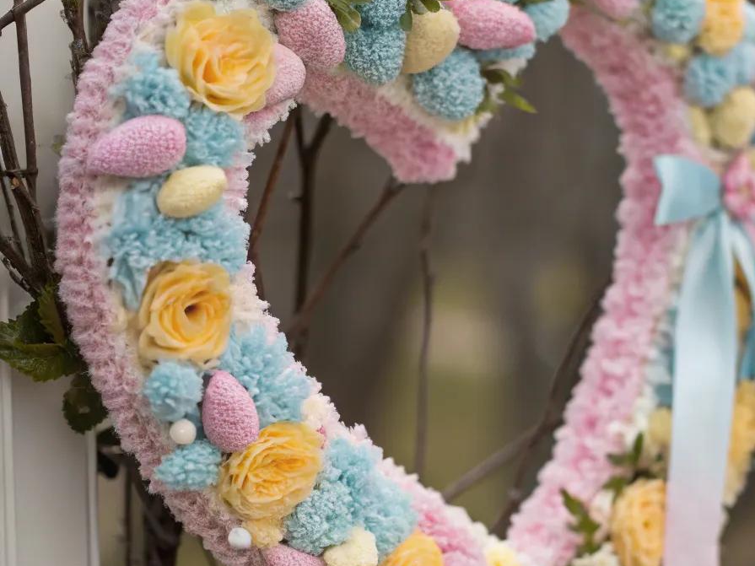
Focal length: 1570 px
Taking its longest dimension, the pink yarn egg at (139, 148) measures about 38 mm.
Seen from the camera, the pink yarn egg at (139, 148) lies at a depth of 589 mm.
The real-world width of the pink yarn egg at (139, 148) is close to 23 mm.
